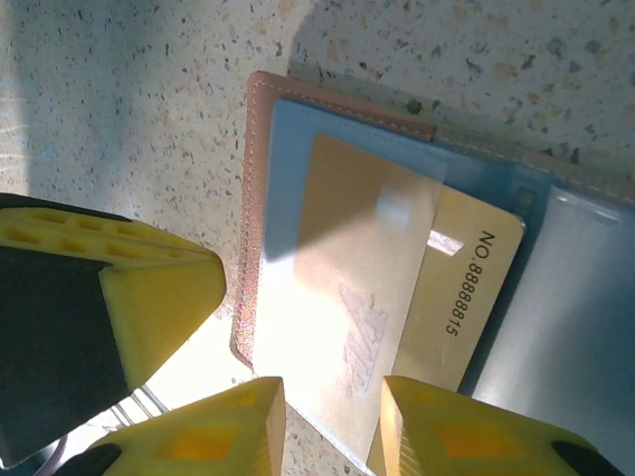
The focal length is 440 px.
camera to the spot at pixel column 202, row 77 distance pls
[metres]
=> Maybe 0.148 metres.
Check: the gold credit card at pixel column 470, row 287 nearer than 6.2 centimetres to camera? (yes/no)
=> No
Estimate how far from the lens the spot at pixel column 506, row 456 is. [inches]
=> The depth is 2.4 inches.
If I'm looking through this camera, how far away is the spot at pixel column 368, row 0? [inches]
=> Estimated at 3.9 inches.
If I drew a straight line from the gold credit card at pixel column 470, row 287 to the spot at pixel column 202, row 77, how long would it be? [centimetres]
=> That's roughly 11.2 centimetres.
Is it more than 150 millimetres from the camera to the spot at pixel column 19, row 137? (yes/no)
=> Yes
